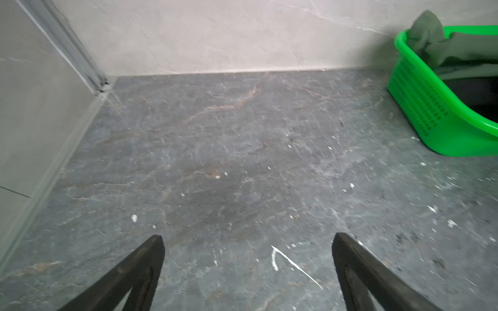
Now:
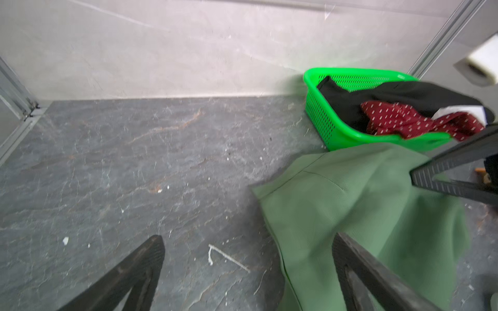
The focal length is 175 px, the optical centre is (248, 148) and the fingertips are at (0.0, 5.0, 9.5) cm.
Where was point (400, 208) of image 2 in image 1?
out of view
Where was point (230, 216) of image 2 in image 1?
[296, 216]
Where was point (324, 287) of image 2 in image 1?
out of view
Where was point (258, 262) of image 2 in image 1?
[332, 278]
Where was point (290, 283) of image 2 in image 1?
out of view
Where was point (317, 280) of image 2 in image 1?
out of view
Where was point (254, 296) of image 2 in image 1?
out of view
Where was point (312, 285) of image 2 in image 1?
out of view
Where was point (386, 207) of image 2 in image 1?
out of view
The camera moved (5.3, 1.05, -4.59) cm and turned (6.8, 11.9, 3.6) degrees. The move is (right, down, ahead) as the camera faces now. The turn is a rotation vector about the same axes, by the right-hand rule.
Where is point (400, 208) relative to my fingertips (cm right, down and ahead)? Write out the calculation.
Same point in image 1: out of view, so can't triangulate
Depth ≈ 19.3 cm
Right of the camera ≈ 16.8 cm
Down from the camera ≈ 6.3 cm
From the fingertips = (right, down, depth) - fingertips = (16.8, 6.3, 19.3) - (0.0, 5.0, 9.5) = (16.8, 1.3, 9.8) cm
Between the fingers? no
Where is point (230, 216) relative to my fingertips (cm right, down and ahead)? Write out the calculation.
Same point in image 1: (296, 216)
Lens distortion: small
Corrected for the turn = (296, 216) rotated by (-6.8, -11.9, -3.6) degrees = (265, 236)
Shift in x = 265 - 230 = 35 px
Pixels from centre = 265 - 248 = 17 px
Depth = (focal length · move right - pixels from centre · move ahead) / shift = (175 · 5.3 - 17 · (-4.59)) / 35 = (927.5 - (-78.03)) / 35 = 1005.53 / 35 = 28.7 cm
Right of the camera ≈ -3.0 cm
Down from the camera ≈ 10.5 cm
From the fingertips = (right, down, depth) - fingertips = (-3.0, 10.5, 28.7) - (0.0, 5.0, 9.5) = (-3.0, 5.5, 19.2) cm
Between the fingers? no
